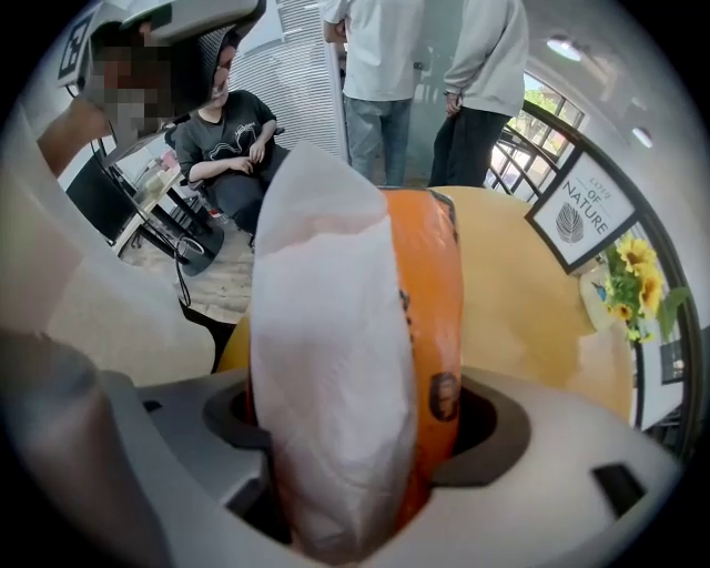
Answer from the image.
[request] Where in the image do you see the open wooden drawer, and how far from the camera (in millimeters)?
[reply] I don't see the open wooden drawer anywhere in the frame.
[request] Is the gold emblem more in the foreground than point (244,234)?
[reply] No gold emblem in view, so I can't say.
